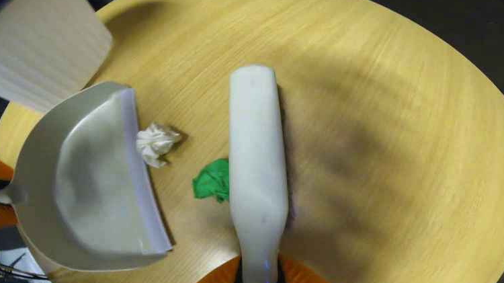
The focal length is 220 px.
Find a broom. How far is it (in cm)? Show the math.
Location: (257, 151)
Endpoints: (234, 227), (285, 226)
Span in pixels = √((285 − 234)² + (227 − 226)²) = 51 px
Physical span ≈ 2.7 cm
Distance = focal length × physical span / span in pixels = 220 × 2.7 / 51 = 11.6 cm
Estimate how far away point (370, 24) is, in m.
0.20
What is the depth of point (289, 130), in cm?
18.4
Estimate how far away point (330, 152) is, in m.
0.18
